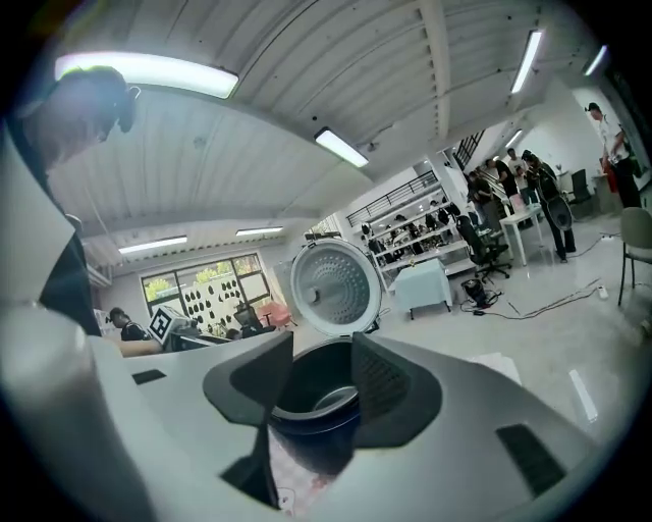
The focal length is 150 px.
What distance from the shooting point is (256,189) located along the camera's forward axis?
243.1 centimetres

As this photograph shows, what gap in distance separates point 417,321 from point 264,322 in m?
3.03

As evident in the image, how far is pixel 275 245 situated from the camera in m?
5.21

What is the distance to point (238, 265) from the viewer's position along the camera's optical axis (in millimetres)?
4436

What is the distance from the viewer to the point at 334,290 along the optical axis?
39.9 centimetres

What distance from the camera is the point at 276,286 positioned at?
4.75 meters

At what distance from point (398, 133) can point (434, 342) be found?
126.34 inches

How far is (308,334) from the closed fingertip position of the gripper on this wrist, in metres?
3.32

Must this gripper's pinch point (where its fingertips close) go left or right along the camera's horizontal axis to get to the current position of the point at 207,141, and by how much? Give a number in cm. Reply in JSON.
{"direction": "left", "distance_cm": 127.2}

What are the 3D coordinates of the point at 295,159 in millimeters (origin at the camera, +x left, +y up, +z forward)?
(446, 1514, 2108)

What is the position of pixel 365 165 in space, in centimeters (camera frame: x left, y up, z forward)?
(-85.0, 195.0, 290.9)

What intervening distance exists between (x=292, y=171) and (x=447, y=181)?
3088 mm

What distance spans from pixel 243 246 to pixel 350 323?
4.95 m

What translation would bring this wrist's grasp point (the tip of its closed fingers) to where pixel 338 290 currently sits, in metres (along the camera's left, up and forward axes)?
(-0.043, -0.031, 0.287)

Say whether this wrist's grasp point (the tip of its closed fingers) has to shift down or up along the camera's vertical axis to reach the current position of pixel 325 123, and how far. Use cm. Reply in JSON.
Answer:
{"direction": "up", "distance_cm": 180.4}

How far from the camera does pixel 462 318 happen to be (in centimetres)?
137.9

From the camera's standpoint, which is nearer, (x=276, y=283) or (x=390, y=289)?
(x=390, y=289)

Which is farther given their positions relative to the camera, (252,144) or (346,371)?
(252,144)

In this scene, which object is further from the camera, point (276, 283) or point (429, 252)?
point (276, 283)

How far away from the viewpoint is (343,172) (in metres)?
2.91

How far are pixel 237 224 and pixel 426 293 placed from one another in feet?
12.41

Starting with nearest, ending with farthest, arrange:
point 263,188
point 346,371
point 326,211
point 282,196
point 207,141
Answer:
1. point 346,371
2. point 207,141
3. point 263,188
4. point 282,196
5. point 326,211

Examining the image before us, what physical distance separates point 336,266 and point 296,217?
146.45 inches

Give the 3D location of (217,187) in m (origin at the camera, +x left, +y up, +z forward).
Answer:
(1.636, 1.079, 1.939)

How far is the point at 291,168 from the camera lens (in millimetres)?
2285

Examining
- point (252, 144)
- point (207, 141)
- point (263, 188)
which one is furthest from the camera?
point (263, 188)

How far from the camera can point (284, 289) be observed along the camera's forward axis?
4.74m
